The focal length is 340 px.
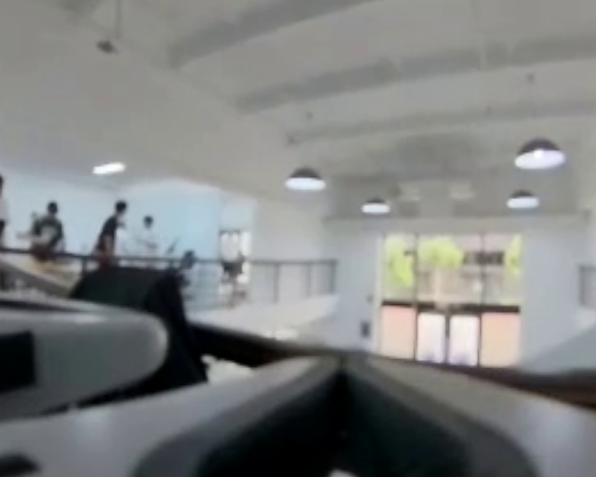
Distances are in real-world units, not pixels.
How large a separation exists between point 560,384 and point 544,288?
6077 mm

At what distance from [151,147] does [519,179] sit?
6191 mm

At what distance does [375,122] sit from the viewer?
5331 millimetres

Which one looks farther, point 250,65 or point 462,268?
point 462,268

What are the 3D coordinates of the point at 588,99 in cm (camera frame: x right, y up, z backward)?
(405.8, 188.3, -360.4)

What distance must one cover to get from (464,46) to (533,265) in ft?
13.05

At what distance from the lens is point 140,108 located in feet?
15.82

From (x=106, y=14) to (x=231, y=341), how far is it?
13.455ft

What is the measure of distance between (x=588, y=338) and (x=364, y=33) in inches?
140.85

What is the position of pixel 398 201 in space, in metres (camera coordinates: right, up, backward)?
(1.851, 0.660, -6.143)

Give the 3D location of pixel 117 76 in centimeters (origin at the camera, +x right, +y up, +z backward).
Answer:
(-258.8, 220.4, -429.3)

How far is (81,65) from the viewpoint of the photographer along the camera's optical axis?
3.89 metres

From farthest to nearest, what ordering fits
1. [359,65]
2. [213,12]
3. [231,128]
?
1. [231,128]
2. [359,65]
3. [213,12]

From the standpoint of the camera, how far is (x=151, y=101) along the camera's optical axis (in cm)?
483.7

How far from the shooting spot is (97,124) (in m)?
4.64

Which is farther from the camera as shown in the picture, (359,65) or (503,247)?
(503,247)

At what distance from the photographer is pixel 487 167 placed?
5567 mm

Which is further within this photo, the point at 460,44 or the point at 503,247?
the point at 503,247

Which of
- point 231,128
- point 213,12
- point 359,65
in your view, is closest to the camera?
point 213,12

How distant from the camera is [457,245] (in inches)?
227.58

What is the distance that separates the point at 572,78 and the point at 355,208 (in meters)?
4.06

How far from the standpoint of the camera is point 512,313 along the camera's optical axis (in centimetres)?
548.7

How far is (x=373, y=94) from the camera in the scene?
456.9 cm
